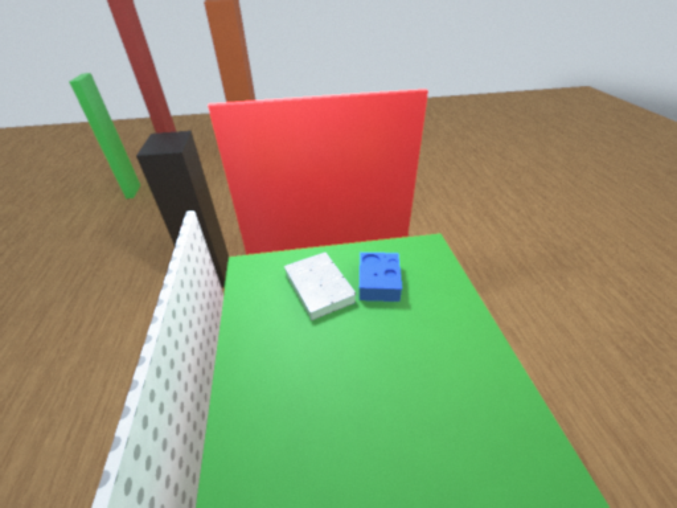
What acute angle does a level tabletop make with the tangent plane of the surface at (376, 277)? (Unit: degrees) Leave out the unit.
0
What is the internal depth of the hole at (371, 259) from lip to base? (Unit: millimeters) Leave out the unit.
11
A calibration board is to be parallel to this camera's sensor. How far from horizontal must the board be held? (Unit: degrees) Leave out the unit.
49
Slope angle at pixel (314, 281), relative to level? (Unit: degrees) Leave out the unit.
0
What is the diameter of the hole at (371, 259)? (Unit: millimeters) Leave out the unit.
53
